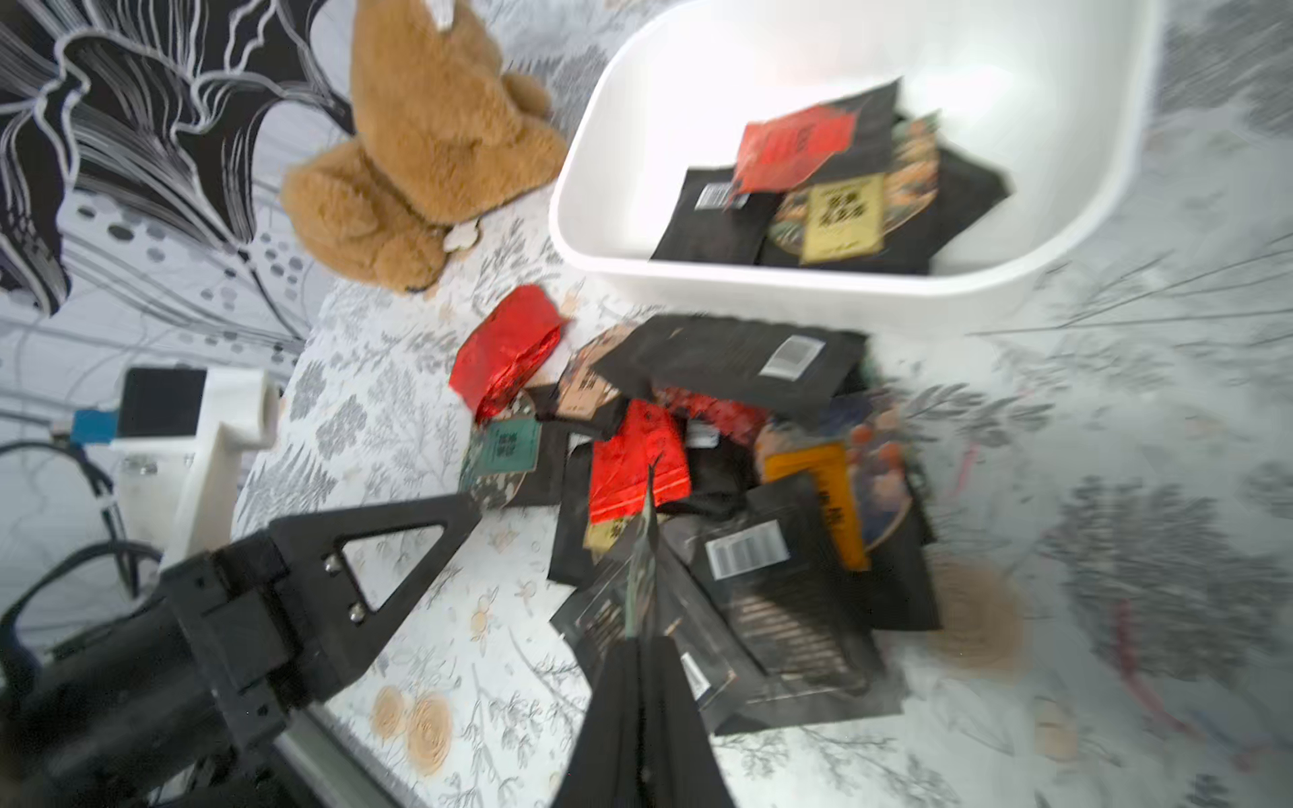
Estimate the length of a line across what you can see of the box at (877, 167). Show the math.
True size ~ 24.5 cm
Edge pixels: (565, 167), (1139, 167)
Size in pixels = 1139 - 565 = 574 px
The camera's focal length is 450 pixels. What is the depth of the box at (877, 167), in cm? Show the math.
Distance from the camera = focal length * true size / size in pixels = 450 * 24.5 / 574 = 19.2 cm
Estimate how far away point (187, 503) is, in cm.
17.7
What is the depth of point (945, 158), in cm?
21.9
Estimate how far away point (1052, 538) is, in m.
0.17
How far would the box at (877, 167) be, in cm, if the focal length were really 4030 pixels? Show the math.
Distance from the camera = focal length * true size / size in pixels = 4030 * 24.5 / 574 = 172.0 cm
